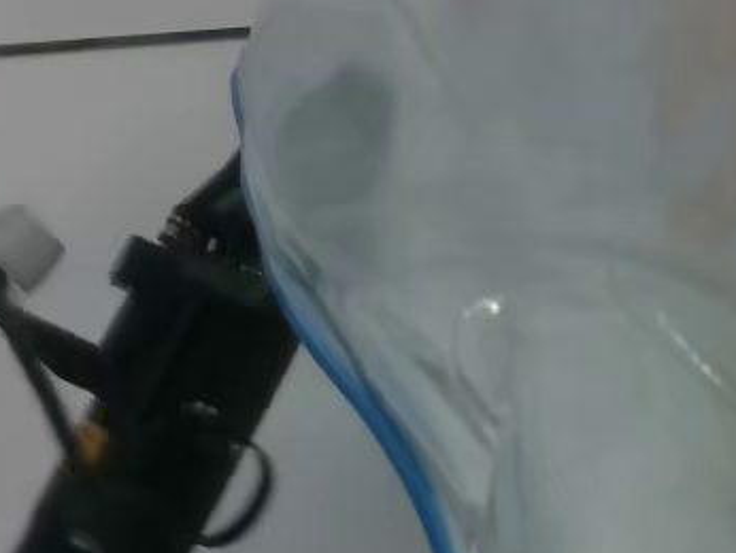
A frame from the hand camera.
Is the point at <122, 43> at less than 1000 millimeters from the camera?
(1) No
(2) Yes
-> 2
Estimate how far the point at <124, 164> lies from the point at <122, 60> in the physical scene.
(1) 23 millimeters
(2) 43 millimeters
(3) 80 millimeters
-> 2
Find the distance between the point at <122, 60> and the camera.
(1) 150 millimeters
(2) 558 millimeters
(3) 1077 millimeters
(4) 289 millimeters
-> 2
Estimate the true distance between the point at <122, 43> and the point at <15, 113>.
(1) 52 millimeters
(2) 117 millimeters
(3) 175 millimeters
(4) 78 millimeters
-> 1
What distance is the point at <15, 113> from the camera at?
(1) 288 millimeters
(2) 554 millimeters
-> 2
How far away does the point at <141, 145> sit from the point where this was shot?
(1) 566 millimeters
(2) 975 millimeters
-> 1
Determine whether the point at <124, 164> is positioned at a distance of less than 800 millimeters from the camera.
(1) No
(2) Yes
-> 2
